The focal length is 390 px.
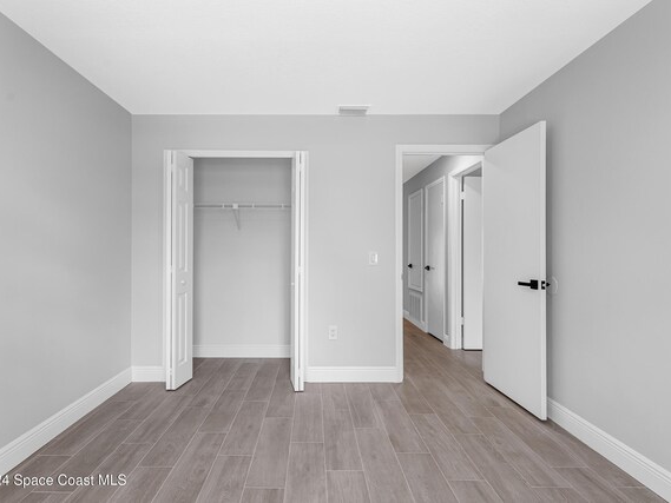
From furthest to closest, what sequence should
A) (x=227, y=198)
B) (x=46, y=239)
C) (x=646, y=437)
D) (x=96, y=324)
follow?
1. (x=227, y=198)
2. (x=96, y=324)
3. (x=46, y=239)
4. (x=646, y=437)

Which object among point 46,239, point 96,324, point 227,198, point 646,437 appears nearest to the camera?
point 646,437

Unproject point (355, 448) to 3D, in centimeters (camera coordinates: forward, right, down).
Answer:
(241, 13, 121)

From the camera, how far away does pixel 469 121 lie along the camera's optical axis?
12.1 ft

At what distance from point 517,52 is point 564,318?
1839mm

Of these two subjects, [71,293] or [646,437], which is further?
[71,293]

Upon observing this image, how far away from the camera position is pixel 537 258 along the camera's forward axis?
2.78 m

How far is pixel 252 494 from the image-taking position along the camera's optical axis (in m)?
1.95

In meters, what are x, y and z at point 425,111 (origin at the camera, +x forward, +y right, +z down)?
(3.61, 0.83, -1.30)

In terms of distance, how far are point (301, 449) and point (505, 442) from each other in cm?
130

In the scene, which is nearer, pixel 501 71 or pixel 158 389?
pixel 501 71

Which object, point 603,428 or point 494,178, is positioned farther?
point 494,178

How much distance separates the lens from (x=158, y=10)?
2107 mm

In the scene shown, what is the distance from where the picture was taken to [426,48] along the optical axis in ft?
8.18

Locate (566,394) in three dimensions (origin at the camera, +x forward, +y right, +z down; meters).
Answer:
(2.69, 1.61, 0.99)

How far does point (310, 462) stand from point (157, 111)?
10.6 ft

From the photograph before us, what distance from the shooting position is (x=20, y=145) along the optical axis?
91.0 inches

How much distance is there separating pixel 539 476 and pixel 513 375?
3.55ft

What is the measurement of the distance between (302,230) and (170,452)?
75.6 inches

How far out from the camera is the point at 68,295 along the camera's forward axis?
2771mm

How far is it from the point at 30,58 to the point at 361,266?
110 inches

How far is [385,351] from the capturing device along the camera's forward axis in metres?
3.67

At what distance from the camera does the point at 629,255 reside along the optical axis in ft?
7.06
